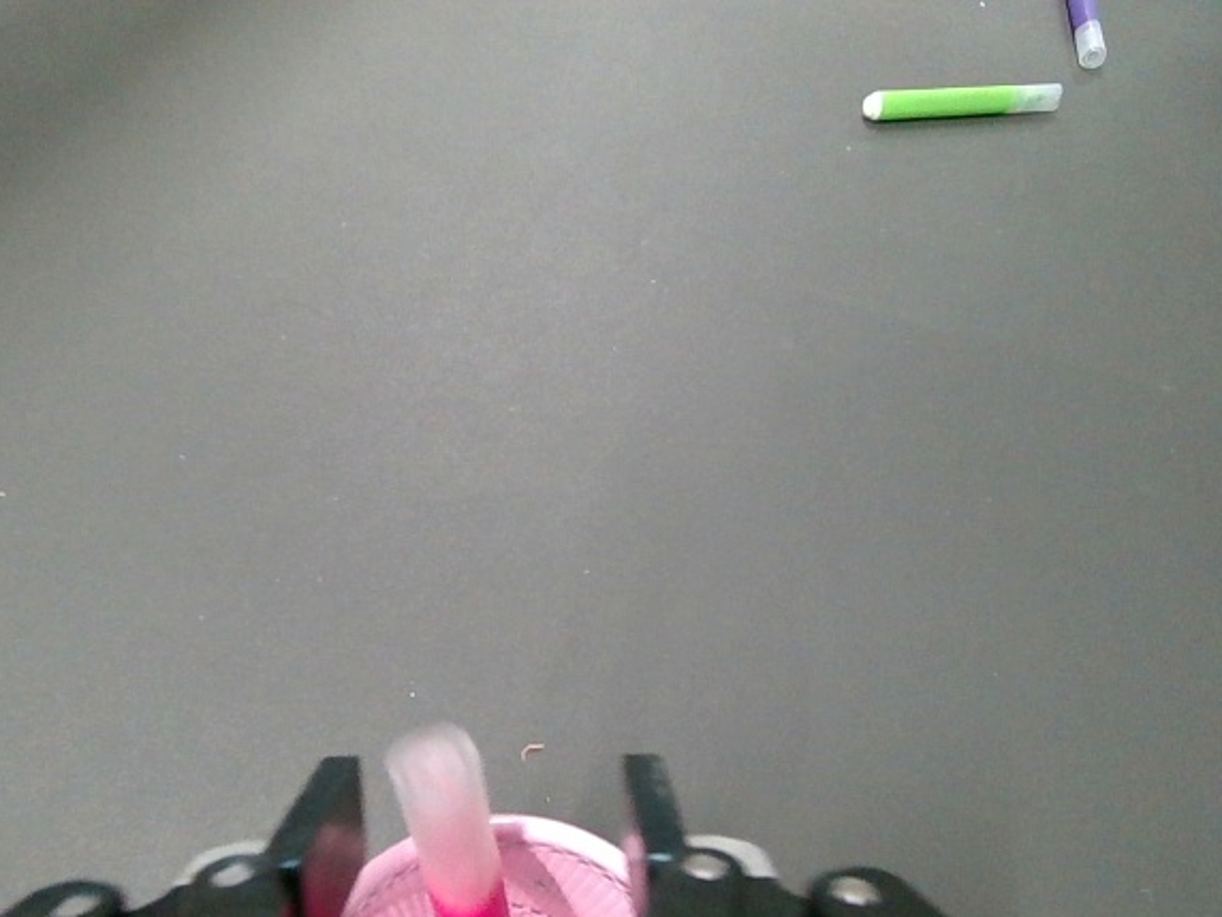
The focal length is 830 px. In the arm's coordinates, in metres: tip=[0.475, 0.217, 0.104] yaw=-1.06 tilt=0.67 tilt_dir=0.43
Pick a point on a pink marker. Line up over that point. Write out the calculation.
Pink marker: at (458, 877)
Spot straight below the gripper: (493, 835)
Gap right in the picture ≈ -0.006 m
Gap up in the picture ≈ -0.009 m
Picture right, in the arm's axes = (cos(yaw), sin(yaw)) = (cos(-1.06), sin(-1.06)) = (0.489, -0.872)
Picture up, in the arm's axes = (-sin(yaw), cos(yaw)) = (0.872, 0.489)
Move = gap right * picture right + gap up * picture up = -0.006 * (0.489, -0.872) + (-0.009) * (0.872, 0.489) = (-0.011, 0.001) m
New position = tip + move = (0.475, 0.217) + (-0.011, 0.001) = (0.464, 0.218) m
Length of the move = sqrt((-0.011)^2 + 0.001^2) = 0.011 m
Already lined up (within 0.02 m)? 0.011 < 0.02, so yes
